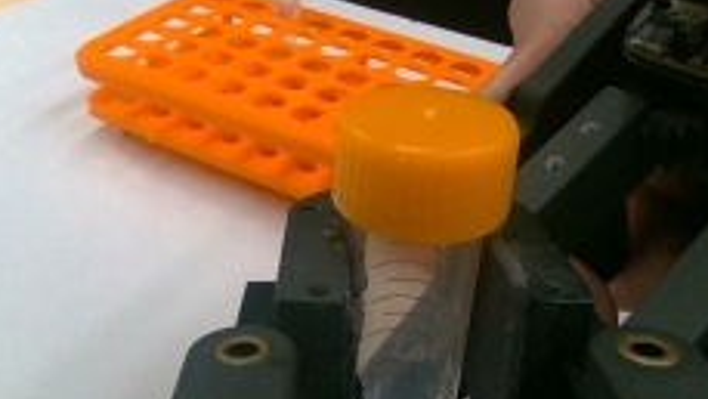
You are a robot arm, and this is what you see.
The distance from the orange rack near (227, 81) to the orange cap near (428, 137) is 26.4 cm.
To fit around the orange cap near (428, 137), the fingers should spread 2.2 cm.
Seen from the camera, of the orange rack near (227, 81) and the orange cap near (428, 137) the further one is the orange rack.
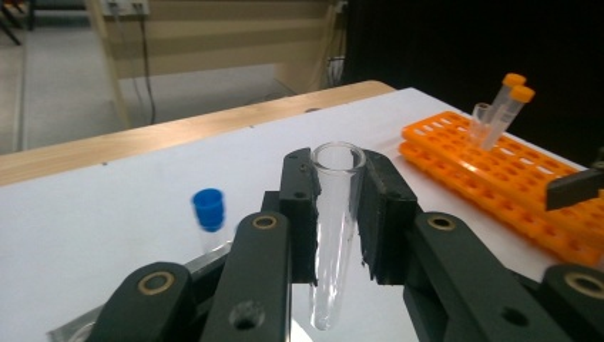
The distance from the blue cap near (208, 204) to the tube near (338, 158) is 8.1 cm.
To fit around the blue cap near (208, 204), the fingers should spread 1.3 cm.
Seen from the camera, of the blue cap near (208, 204) and the tube near (338, 158) the further one is the blue cap.
